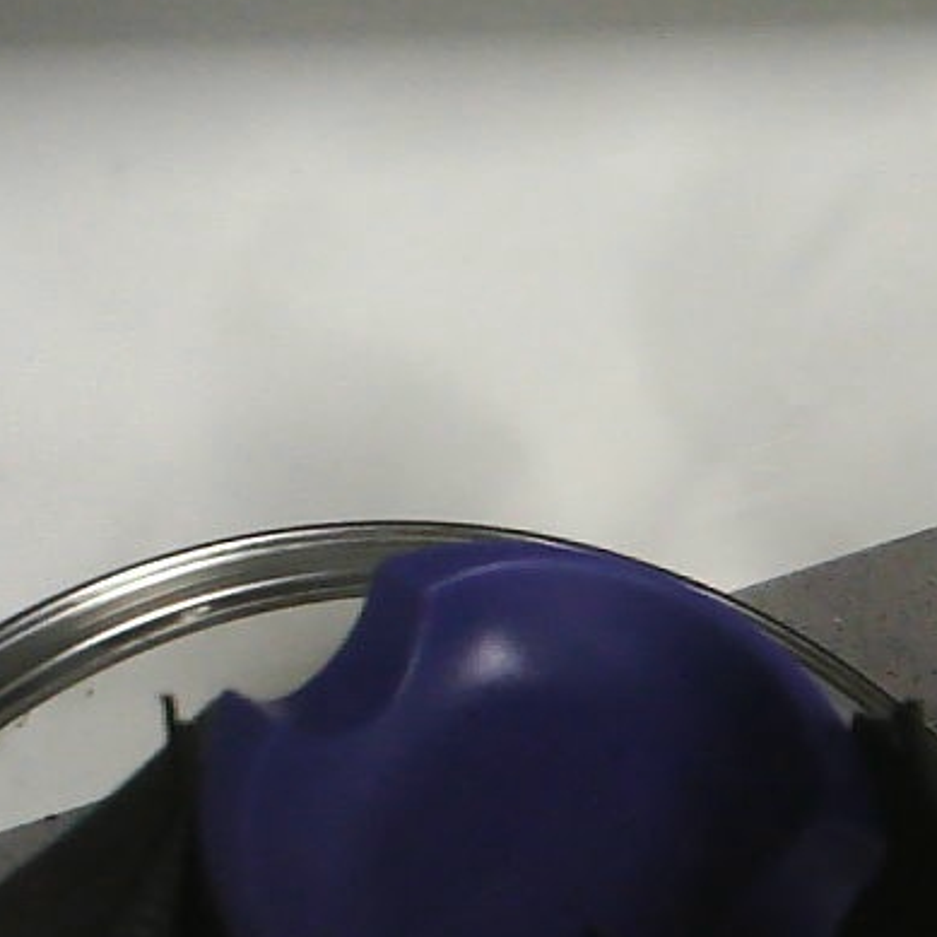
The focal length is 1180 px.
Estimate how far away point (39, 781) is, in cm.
39.3
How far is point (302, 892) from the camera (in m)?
0.096
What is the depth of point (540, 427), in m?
0.423
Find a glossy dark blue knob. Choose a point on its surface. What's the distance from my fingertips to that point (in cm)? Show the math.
Where the fingertips would meet: at (555, 791), depth ≈ 11.6 cm
Glossy dark blue knob: at (555, 824), depth ≈ 11.0 cm
Ahead = object depth − fingertip depth = 11.0 − 11.6 = -0.6 cm
Right of the fingertips ≈ 0.0 cm
Down from the fingertips ≈ 0.1 cm
Straight-line distance = √(ahead² + right² + down²) = √((-0.6)² + 0.0² + 0.1²) = 0.6 cm
